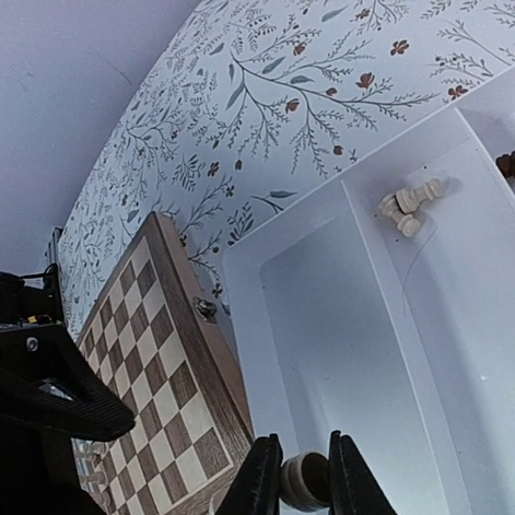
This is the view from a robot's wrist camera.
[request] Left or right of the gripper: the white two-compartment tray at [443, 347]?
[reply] right
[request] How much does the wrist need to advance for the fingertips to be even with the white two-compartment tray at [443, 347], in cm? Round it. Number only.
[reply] 9
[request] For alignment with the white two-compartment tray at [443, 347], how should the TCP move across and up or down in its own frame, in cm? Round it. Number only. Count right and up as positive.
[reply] (8, -4)
